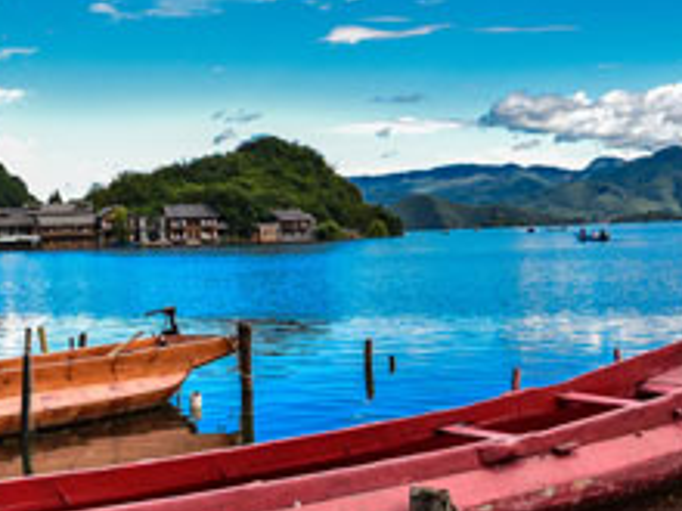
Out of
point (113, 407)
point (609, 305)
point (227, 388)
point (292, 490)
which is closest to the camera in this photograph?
point (292, 490)

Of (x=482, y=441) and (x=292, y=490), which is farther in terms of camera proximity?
(x=482, y=441)

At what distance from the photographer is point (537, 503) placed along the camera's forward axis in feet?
49.9

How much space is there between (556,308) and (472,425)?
43.5m

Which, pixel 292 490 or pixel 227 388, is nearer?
pixel 292 490

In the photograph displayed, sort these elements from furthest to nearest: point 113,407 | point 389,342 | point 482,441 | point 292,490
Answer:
point 389,342, point 113,407, point 482,441, point 292,490

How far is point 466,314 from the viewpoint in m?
57.0

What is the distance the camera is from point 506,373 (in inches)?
1410

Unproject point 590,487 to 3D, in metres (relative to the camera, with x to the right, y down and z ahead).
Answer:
(3.35, 3.17, 15.90)

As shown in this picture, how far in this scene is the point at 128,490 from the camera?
42.7ft

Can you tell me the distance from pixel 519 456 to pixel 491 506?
852mm

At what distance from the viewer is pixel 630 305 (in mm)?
60483

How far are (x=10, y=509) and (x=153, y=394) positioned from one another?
45.9ft

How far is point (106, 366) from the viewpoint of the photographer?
24.8 metres

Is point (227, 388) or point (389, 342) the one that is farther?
point (389, 342)

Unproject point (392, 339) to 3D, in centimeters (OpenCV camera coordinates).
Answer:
(193, 342, 4577)

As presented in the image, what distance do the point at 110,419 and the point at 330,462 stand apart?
38.3ft

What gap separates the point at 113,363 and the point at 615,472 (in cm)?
1267

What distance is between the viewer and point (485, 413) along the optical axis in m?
17.4

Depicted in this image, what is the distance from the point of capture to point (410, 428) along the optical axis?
1614 cm

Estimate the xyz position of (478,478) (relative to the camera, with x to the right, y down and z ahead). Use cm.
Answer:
(169, 285, 1454)

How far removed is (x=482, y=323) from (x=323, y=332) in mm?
8371

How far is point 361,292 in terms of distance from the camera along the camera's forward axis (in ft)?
243
